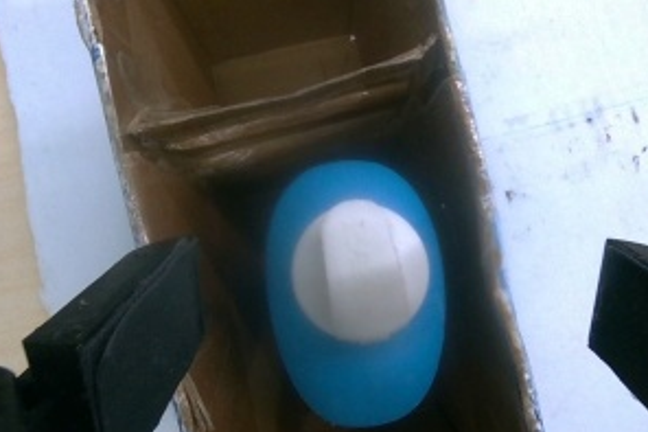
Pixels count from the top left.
- Tell me the width of the white cap in the real world. Answer in mm.
= 32
- What's the z-distance of the white cap from the camera? Answer in mm.
= 106
